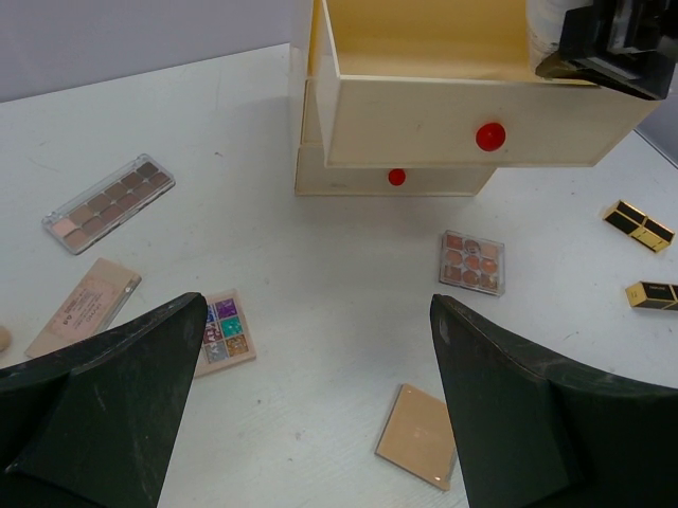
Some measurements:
Operator: What is the real-world size of the long brown palette at (109, 204) at its longest?
Robot: 13.2 cm
Operator: Work out how far the small colour palette at (224, 331) is from the camera's viewpoint.
Robot: 39.1 cm
Operator: farther from camera: the long brown palette at (109, 204) or the peach compact?
Robot: the long brown palette
Operator: Find the distance between the pink flat case and the camera.
Robot: 37.8 cm
